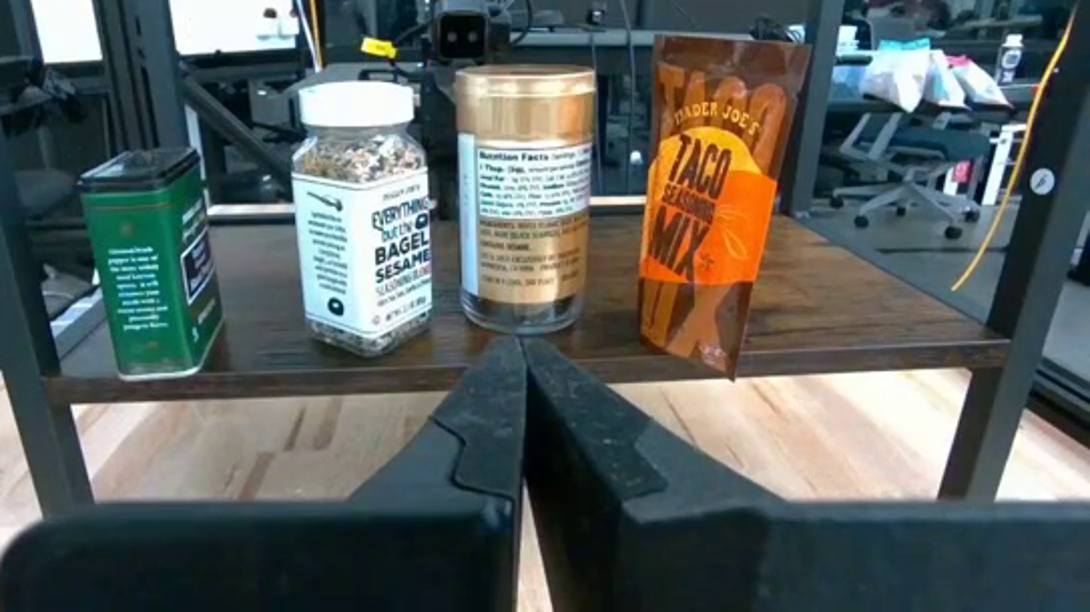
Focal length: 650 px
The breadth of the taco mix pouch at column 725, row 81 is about 4.9cm.
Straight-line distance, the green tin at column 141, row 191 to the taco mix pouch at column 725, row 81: 22.0cm.
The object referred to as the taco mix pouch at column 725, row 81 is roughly 12.5cm long.
